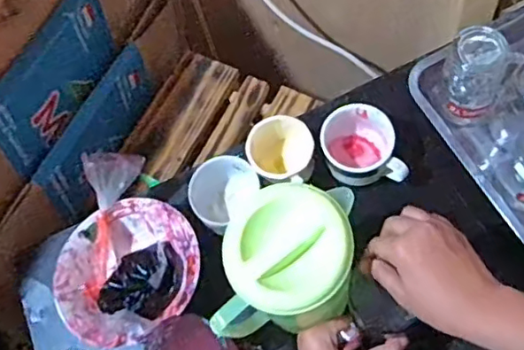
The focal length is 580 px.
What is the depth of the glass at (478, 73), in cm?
72.0
